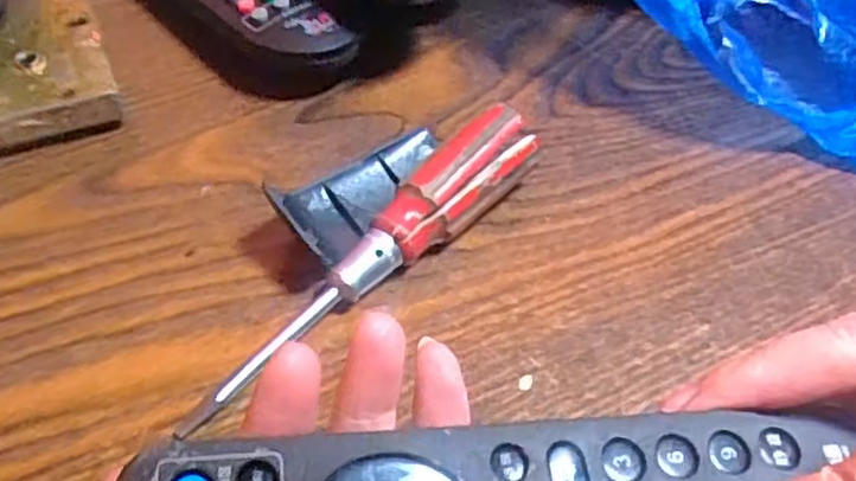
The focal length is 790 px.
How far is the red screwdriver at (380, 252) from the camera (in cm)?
23.9
